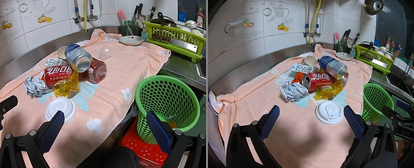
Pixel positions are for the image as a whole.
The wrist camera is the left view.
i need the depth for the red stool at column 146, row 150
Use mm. 381 mm
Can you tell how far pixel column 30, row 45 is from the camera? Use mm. 447 mm
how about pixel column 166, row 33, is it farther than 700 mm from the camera No
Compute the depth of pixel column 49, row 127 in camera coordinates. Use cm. 7.7 cm
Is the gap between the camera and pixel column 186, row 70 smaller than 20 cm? No
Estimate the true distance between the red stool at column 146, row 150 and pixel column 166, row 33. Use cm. 65.4 cm
